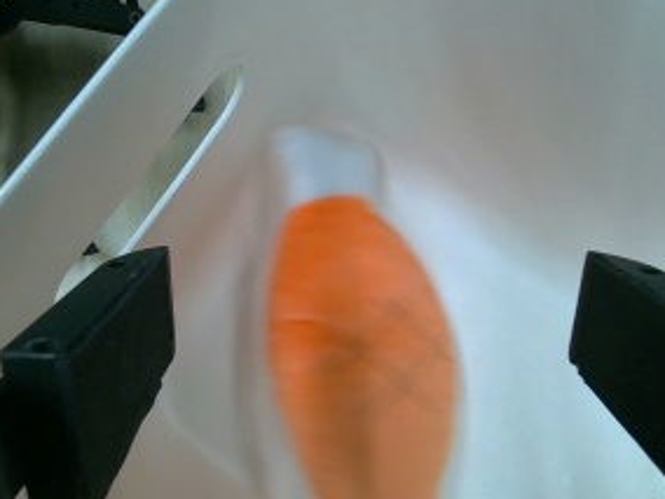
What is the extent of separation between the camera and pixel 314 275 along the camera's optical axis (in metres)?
0.232

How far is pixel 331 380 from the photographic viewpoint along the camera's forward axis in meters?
0.224

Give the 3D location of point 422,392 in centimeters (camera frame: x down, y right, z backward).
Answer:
(6.3, 4.0, -22.9)

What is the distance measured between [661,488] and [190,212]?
25.1 cm

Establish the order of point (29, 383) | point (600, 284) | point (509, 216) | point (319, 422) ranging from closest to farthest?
point (29, 383)
point (600, 284)
point (319, 422)
point (509, 216)

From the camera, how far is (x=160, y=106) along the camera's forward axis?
0.138 m

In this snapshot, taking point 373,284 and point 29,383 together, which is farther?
point 373,284

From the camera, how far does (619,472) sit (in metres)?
0.237

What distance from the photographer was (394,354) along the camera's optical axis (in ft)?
0.751

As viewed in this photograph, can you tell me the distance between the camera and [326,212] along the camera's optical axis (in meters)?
0.237

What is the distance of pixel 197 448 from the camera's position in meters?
0.225

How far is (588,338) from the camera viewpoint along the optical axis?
94mm

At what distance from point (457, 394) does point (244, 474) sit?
0.102 meters

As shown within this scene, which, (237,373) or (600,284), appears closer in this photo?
(600,284)

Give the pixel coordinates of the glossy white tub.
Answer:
(553, 97)

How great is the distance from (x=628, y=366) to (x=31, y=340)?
0.088 m

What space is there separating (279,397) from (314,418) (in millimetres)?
18

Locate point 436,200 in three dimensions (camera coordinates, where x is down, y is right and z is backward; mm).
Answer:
(-24, 51, -250)
